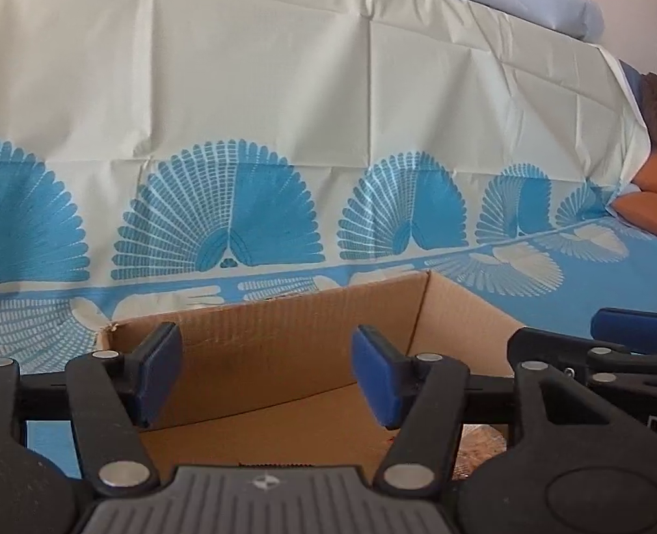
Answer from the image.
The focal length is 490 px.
From where the picture was taken, the surface at <175, 226> is about 515mm away.
From where the picture was taken, the surface at <231, 225> is about 559mm away.
From where the picture was taken, the surface at <347, 50> is about 617mm away.
From where the picture was taken, the surface at <553, 233> is about 925mm away.
From where the picture was taken, the surface at <358, 266> is about 665mm away.
